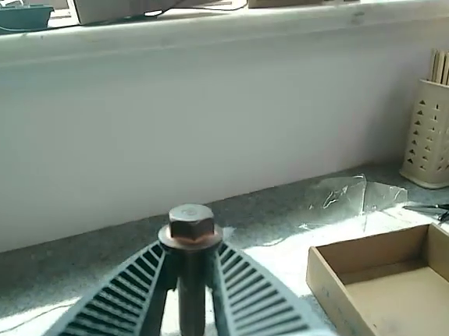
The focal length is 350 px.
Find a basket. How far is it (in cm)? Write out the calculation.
Location: (425, 167)
Edge pixels: (424, 80), (424, 186)
Size in pixels = 186 - 80 = 106 px
Actual size ≈ 16.3 cm
Distance from the camera = focal length · actual size / size in pixels = 350 · 16.3 / 106 = 53.8 cm
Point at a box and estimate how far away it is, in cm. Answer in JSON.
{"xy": [380, 286], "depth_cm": 38.6}
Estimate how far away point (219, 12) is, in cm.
43.6
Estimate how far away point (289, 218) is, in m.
0.51
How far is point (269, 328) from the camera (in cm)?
8.4
